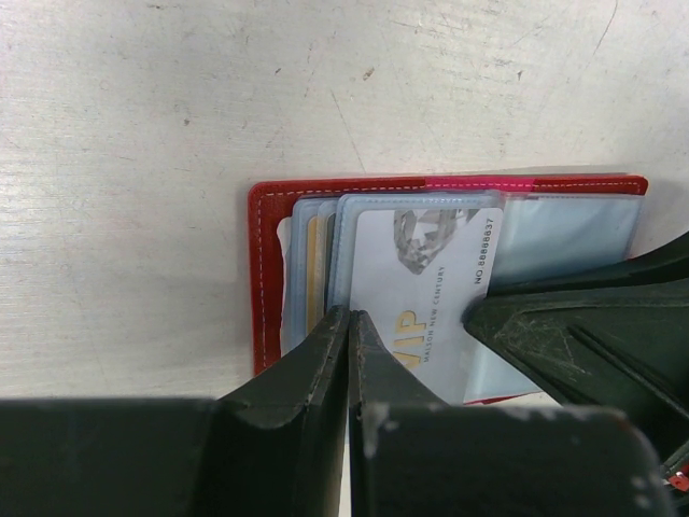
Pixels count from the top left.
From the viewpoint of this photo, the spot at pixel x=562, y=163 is 175 millimeters away.
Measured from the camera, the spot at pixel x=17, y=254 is 123 millimeters away.
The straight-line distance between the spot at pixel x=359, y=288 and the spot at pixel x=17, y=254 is 95 millimeters.
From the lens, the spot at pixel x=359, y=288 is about 154 millimeters away.
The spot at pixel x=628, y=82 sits 170 millimeters from the camera.
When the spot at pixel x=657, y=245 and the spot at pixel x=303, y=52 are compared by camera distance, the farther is the spot at pixel x=657, y=245.
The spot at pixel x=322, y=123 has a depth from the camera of 136 millimeters.
